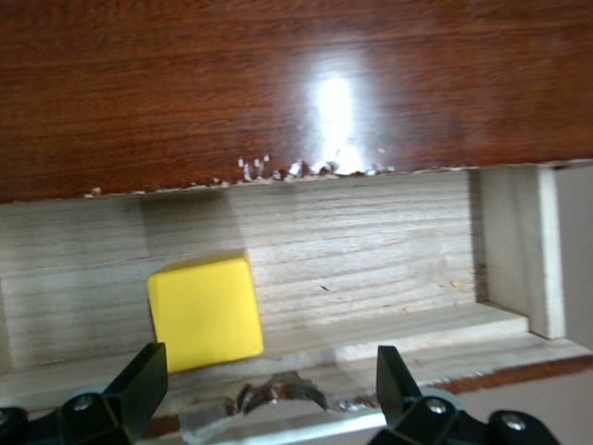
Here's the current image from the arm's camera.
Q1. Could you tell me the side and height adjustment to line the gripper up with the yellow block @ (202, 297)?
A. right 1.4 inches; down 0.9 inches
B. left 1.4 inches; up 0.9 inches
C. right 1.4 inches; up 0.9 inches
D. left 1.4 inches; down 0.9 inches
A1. B

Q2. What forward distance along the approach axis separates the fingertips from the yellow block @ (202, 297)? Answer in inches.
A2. 0.4 inches

